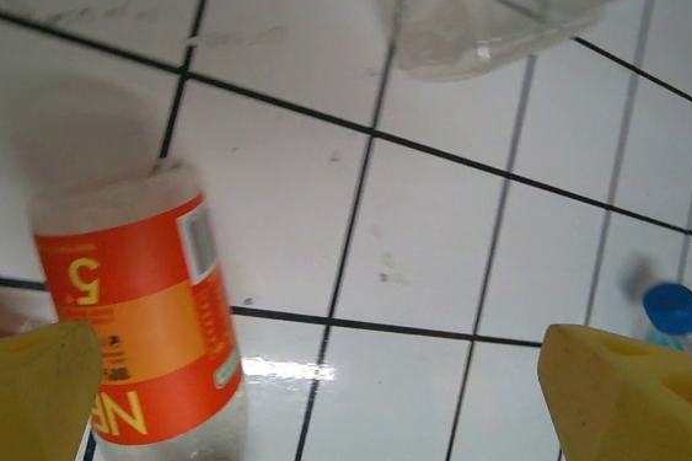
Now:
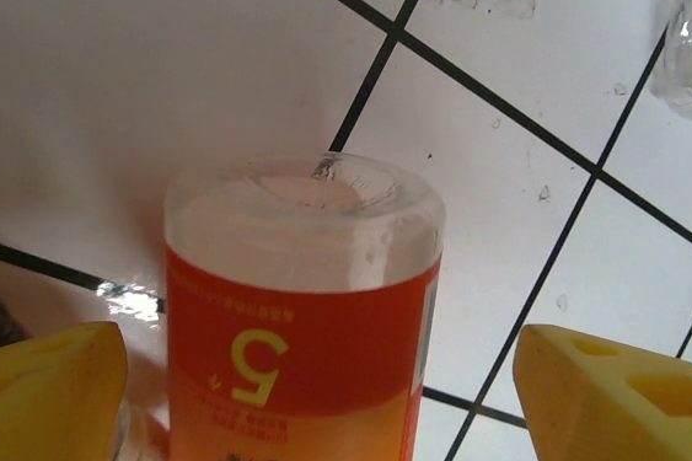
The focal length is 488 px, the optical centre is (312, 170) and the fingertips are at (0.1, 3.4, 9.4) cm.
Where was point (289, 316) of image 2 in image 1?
[93, 246]
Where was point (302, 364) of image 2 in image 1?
[109, 272]
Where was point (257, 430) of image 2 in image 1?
[98, 319]
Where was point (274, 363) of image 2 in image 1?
[94, 275]
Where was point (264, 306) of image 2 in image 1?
[78, 244]
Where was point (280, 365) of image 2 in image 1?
[98, 276]
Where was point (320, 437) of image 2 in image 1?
[134, 313]
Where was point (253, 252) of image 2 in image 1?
[69, 218]
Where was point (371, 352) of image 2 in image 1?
[149, 256]
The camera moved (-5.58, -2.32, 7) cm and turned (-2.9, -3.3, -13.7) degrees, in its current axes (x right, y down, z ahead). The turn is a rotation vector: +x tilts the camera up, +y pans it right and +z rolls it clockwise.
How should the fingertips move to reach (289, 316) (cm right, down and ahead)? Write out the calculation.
Same point in image 1: (93, 246)
Lens distortion: small
Corrected for the turn = (93, 246) rotated by (2.9, 3.3, 13.7) degrees = (118, 170)
Shift in x = 118 - 289 = -171 px
Pixels from centre = 118 - 312 = -194 px
Depth = (focal length * move right - pixels from centre * move ahead) / shift = (488 * (-5.58) - (-194) * 7) / (-171) = (-2723.04 - (-1358)) / (-171) = -1365.04 / (-171) = 8.0 cm
Right of the camera = (x - centre x) * depth / focal length = (289 - 312) * 8.0 / 488 = -0.4 cm
Down from the camera = (y - centre y) * depth / focal length = (316 - 170) * 8.0 / 488 = 2.4 cm
Offset = (right, down, depth) - fingertips = (-0.4, 2.4, 8.0) - (0.1, 3.4, 9.4) = (-0.5, -1.0, -1.4) cm
If I closed now, would that point be between the fingertips? maybe
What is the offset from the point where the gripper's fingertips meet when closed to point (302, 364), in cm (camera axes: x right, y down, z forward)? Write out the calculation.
Same point in image 1: (109, 272)
Lens distortion: small
Corrected for the turn = (109, 272) rotated by (2.9, 3.3, 13.7) degrees = (127, 199)
Shift in x = 127 - 302 = -175 px
Pixels from centre = 127 - 312 = -185 px
Depth = (focal length * move right - pixels from centre * move ahead) / shift = (488 * (-5.58) - (-185) * 7) / (-175) = (-2723.04 - (-1295)) / (-175) = -1428.04 / (-175) = 8.2 cm
Right of the camera = (x - centre x) * depth / focal length = (302 - 312) * 8.2 / 488 = -0.2 cm
Down from the camera = (y - centre y) * depth / focal length = (364 - 170) * 8.2 / 488 = 3.3 cm
Offset = (right, down, depth) - fingertips = (-0.2, 3.3, 8.2) - (0.1, 3.4, 9.4) = (-0.3, -0.1, -1.2) cm
If I closed now, would that point be between the fingertips? yes
